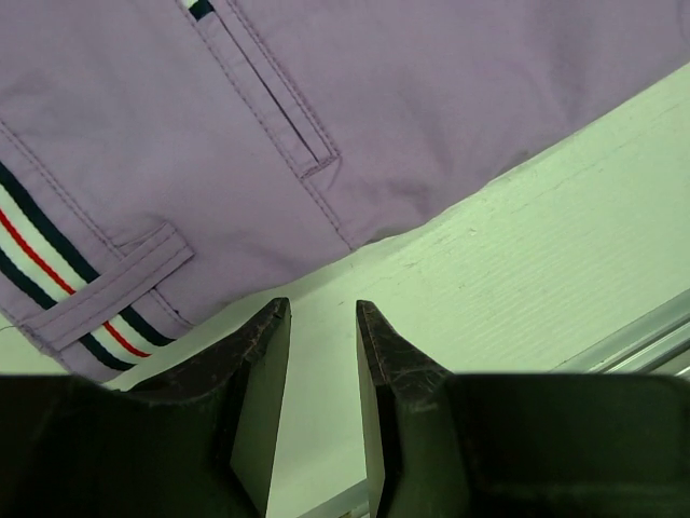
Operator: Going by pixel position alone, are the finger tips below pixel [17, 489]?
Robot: No.
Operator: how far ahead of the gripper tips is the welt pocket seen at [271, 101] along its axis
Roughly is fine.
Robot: 5 cm.
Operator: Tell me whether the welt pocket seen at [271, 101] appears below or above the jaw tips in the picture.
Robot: Above.
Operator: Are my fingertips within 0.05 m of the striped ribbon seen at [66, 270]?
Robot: No.
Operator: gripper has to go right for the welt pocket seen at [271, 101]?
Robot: No.
